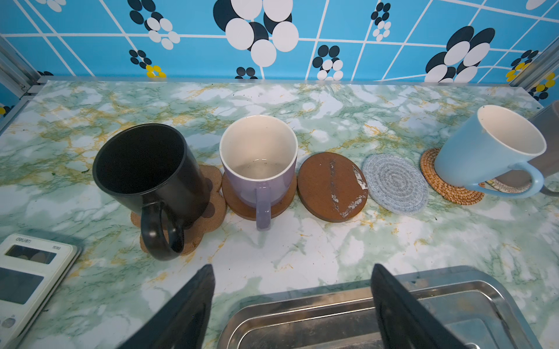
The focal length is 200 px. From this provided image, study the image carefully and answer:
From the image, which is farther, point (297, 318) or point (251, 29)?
point (251, 29)

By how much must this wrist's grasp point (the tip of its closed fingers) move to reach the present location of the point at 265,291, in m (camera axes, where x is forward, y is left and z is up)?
(0.134, 0.029, -0.091)

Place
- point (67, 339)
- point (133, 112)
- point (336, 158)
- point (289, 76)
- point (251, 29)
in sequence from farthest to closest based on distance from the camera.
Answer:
point (289, 76), point (251, 29), point (133, 112), point (336, 158), point (67, 339)

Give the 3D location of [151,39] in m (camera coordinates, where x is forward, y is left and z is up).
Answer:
(0.383, 0.277, 0.223)

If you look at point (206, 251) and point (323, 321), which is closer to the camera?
point (323, 321)

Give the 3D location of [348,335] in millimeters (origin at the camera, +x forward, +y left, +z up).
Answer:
(212, -61, -176)

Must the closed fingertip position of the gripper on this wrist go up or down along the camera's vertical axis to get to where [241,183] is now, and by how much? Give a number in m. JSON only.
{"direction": "up", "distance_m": 0.031}

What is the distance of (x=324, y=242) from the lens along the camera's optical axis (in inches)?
10.36

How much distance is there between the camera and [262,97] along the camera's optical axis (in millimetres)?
406

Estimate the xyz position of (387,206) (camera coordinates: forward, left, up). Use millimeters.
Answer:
(293, -142, -63)

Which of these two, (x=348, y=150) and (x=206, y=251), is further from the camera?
(x=348, y=150)

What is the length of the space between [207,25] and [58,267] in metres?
0.399

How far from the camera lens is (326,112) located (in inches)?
15.73

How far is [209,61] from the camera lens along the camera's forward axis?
0.428 metres

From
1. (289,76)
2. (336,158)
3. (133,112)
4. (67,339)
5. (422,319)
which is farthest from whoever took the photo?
(289,76)

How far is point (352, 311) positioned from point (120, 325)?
0.246 meters

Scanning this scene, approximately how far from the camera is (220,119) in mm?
365

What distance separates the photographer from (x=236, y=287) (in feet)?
0.746

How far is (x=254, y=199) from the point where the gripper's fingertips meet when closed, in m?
0.136

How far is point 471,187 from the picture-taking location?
30.5 centimetres

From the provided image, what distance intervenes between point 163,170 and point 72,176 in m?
0.148

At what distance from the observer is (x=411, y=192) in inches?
12.21

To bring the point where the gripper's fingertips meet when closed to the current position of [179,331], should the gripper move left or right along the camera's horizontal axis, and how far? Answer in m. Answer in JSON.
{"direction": "left", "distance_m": 0.039}

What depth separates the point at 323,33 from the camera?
1.353ft

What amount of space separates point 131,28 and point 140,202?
364 millimetres

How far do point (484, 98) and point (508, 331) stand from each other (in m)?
0.472

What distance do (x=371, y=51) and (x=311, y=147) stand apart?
28.1cm
